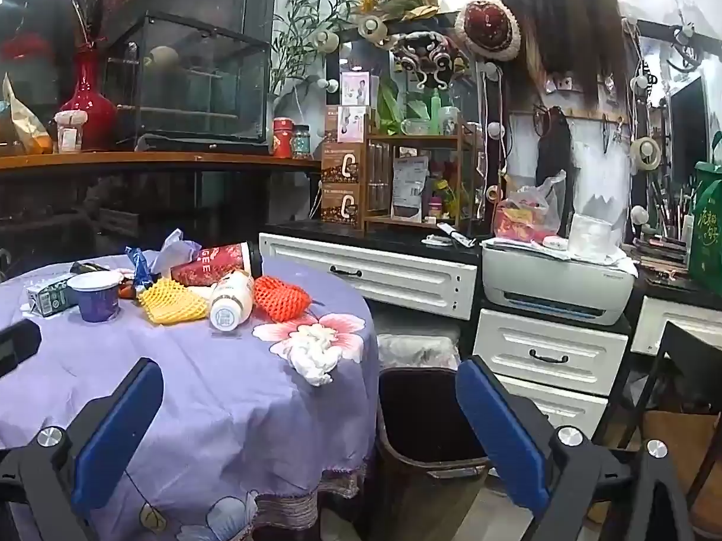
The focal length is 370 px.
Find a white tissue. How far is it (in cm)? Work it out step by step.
Pixel: (313, 354)
Edge pixels: (289, 342), (337, 363)
Size in pixels = sqrt((337 - 289)^2 + (363 - 342)^2) = 52 px
Actual size: about 5.5 cm
Depth = focal length * actual size / size in pixels = 370 * 5.5 / 52 = 39.1 cm
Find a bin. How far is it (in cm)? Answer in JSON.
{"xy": [431, 469], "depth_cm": 41.5}
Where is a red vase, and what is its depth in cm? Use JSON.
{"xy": [102, 114], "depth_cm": 102.7}
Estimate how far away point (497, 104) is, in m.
1.037
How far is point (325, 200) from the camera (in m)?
1.468
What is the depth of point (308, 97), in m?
1.621
